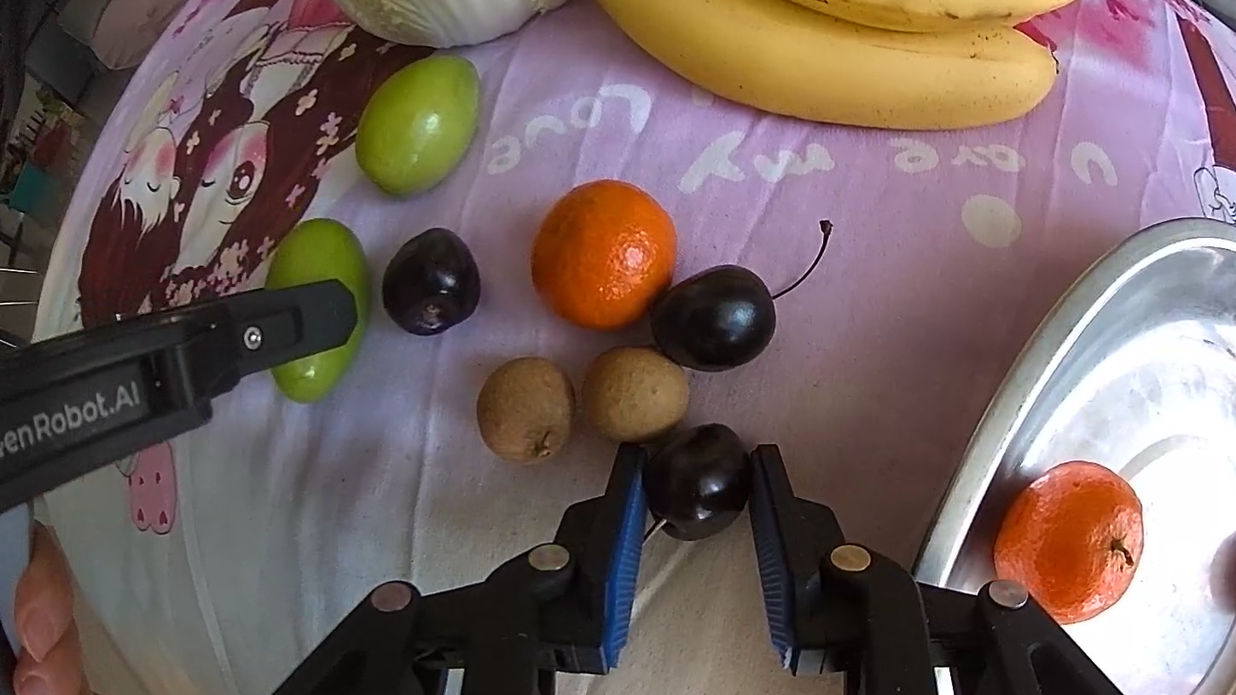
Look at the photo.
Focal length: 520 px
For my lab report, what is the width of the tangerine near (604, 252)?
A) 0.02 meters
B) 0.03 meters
B
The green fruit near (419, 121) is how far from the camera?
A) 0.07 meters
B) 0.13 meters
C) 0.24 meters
B
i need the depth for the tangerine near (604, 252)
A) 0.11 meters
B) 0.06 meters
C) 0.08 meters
A
